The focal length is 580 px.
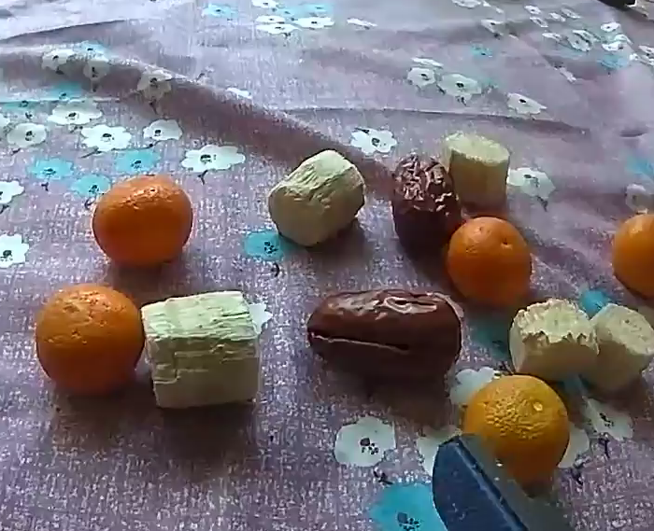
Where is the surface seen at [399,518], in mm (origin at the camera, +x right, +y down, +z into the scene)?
(23, 71, 152)

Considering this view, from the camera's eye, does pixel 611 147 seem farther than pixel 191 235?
Yes

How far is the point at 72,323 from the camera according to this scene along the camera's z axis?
0.154 meters

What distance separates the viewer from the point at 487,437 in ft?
0.500

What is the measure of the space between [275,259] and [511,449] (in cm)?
11.3

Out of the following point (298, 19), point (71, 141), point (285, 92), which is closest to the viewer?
point (71, 141)

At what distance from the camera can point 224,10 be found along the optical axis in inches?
15.39

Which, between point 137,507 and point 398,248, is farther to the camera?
point 398,248

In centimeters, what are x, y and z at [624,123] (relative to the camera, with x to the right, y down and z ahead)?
(20.9, -9.4, 34.9)

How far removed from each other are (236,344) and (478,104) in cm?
24.1

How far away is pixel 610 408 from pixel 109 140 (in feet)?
0.827

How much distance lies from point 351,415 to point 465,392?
4.1 centimetres

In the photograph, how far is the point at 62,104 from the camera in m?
0.278

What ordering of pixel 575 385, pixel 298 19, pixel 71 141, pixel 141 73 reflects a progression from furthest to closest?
1. pixel 298 19
2. pixel 141 73
3. pixel 71 141
4. pixel 575 385

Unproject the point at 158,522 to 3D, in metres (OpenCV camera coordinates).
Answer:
(-0.043, 0.071, 0.141)

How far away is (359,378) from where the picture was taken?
0.184 metres

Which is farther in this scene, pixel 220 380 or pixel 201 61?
pixel 201 61

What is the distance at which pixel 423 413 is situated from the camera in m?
0.178

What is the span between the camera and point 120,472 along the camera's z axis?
14.9cm

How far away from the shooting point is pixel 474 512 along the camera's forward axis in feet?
0.318

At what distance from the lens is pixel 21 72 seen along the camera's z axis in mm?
300

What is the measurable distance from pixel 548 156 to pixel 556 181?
25 mm

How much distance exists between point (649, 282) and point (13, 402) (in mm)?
251
